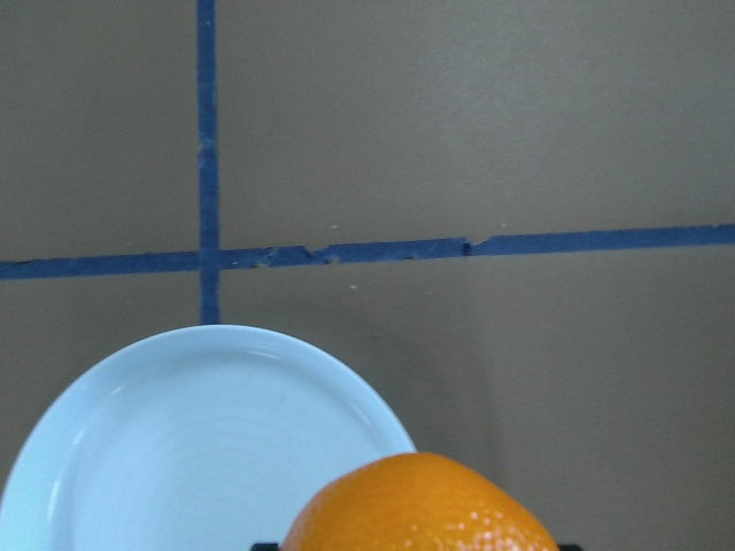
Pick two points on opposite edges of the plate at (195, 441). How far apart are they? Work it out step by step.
Physical span ~ 17.3 cm
Edges: (29, 437), (409, 437)
Span in pixels = 409 - 29 = 380 px
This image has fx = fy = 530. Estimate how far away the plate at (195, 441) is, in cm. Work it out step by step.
Depth = focal length * physical span / span in pixels = 530 * 17.3 / 380 = 24.1 cm
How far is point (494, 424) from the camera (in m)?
0.251
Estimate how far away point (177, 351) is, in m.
0.244
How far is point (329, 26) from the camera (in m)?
0.278
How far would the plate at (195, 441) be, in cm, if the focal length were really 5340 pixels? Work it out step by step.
Depth = focal length * physical span / span in pixels = 5340 * 17.3 / 380 = 243.1 cm
